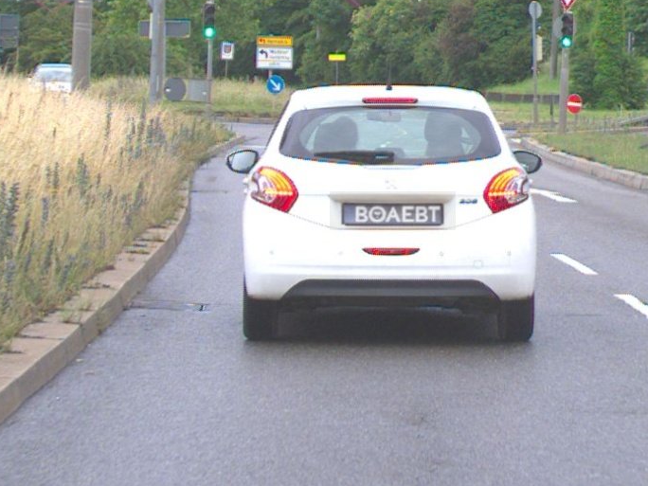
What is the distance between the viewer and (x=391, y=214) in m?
17.5

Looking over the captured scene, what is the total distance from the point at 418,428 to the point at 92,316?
4314 mm

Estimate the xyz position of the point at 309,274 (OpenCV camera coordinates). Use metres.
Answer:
(-0.08, 0.17, 17.46)

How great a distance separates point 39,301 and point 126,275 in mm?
6316

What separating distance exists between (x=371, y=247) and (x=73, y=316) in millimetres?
2051

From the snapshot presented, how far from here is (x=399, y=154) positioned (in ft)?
57.5

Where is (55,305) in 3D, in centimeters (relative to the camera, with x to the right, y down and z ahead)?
(-151, 35, 1832)

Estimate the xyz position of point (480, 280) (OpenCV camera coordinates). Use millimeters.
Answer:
(841, 201, 17396)

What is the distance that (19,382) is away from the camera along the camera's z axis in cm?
1479

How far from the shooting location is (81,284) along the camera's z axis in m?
19.4

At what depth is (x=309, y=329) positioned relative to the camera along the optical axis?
17593mm

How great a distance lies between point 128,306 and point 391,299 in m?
2.66

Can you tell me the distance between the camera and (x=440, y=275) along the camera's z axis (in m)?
17.4

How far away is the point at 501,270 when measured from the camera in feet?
57.2

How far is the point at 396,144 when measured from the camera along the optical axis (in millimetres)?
17494

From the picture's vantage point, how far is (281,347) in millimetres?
17704
